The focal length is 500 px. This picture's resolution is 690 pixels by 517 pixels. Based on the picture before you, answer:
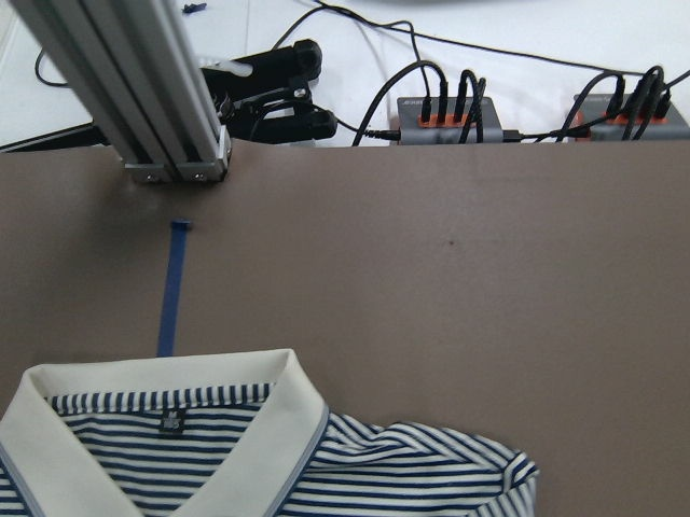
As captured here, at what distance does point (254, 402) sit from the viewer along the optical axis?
295 mm

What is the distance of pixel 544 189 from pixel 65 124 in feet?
1.507

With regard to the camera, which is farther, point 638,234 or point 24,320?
point 638,234

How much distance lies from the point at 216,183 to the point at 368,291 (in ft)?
0.437

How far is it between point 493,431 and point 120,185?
0.298 metres

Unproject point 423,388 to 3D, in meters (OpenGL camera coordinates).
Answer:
(0.047, -0.081, -0.306)

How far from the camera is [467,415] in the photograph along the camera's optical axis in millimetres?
301

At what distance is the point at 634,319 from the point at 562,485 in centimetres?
11.6

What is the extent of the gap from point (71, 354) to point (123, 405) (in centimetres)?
5.2

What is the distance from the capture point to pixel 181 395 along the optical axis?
296mm

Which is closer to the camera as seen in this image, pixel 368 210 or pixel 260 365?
pixel 260 365

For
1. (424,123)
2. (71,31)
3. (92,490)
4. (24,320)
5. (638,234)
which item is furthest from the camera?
(424,123)

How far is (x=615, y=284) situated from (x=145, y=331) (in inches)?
12.14

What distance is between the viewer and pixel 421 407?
30.2cm

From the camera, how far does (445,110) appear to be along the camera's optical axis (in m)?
0.448

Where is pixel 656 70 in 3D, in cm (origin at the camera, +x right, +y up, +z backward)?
(26.5, 16.0, -42.4)

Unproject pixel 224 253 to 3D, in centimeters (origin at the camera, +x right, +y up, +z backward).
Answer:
(-8.2, 0.2, -33.6)

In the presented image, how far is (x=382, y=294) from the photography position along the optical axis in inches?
12.88

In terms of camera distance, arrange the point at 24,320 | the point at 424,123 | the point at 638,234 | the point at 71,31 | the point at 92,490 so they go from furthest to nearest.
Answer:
the point at 424,123
the point at 638,234
the point at 24,320
the point at 92,490
the point at 71,31

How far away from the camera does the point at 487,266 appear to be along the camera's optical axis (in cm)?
33.5

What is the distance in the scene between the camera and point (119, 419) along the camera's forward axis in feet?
0.959

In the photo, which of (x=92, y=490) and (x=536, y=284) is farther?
(x=536, y=284)

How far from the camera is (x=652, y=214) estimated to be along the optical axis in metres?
0.349
